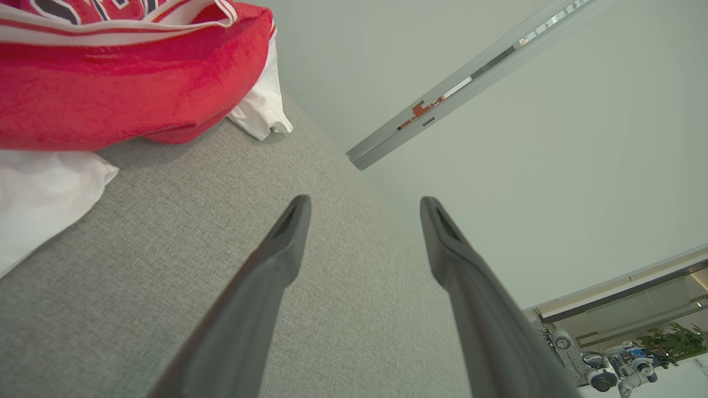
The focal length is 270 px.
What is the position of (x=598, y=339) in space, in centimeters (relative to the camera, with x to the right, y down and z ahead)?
(310.0, 189.9, 325.9)

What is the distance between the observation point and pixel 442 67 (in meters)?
0.659

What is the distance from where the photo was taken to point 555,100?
676 millimetres

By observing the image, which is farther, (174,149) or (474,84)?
(474,84)

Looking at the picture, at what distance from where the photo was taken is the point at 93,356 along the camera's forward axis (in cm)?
12.8

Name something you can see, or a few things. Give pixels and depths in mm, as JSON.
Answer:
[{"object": "jersey", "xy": [127, 83], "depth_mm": 159}]

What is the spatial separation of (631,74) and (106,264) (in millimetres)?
1003

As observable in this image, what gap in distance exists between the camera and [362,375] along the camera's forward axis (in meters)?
0.245

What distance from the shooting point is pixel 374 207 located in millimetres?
450

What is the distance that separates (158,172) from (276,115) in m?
0.128

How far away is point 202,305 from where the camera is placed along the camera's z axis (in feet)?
0.576

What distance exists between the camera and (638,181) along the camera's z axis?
77.1cm

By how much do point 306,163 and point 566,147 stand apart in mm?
768

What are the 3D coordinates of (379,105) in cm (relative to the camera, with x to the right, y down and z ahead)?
(7.0, -22.9, 72.3)

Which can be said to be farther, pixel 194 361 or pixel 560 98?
pixel 560 98

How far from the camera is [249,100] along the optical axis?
273 mm

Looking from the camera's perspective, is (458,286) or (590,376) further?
(590,376)

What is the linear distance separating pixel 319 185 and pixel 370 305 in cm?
15.6
